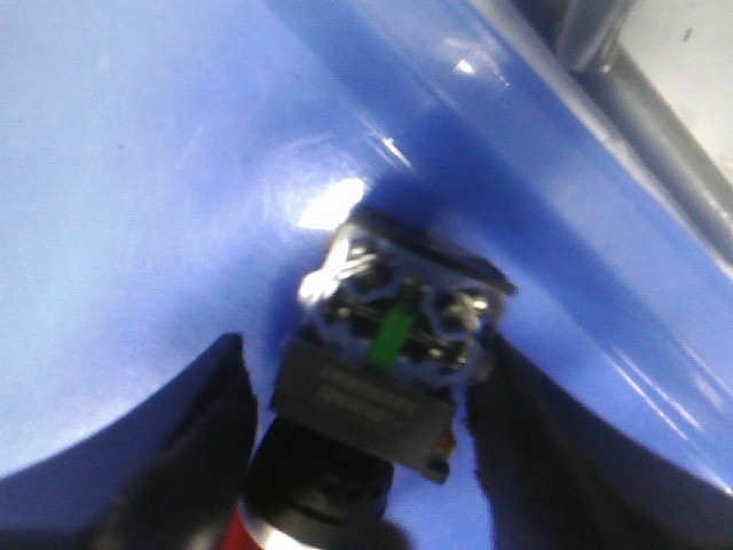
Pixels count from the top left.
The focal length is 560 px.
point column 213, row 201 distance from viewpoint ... 5.1 inches
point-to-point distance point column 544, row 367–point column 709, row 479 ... 1.9 inches
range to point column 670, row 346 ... 4.6 inches
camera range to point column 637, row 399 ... 5.1 inches
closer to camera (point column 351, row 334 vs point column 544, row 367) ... point column 351, row 334
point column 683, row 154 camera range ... 4.3 inches
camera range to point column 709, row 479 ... 5.2 inches
